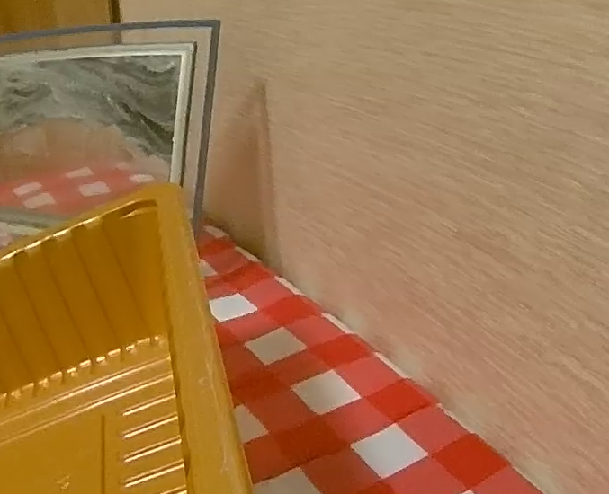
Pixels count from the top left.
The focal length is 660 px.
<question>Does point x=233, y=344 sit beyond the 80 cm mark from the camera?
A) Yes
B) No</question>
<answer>B)</answer>
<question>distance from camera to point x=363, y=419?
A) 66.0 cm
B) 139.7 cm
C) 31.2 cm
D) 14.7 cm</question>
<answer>C)</answer>
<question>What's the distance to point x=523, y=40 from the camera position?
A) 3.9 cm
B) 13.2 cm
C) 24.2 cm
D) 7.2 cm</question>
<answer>C)</answer>
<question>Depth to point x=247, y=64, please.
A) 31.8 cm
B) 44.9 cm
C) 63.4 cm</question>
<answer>B)</answer>
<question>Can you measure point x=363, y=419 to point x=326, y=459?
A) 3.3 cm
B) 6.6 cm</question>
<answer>A)</answer>
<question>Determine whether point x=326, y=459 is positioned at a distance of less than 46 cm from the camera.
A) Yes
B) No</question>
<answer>A)</answer>
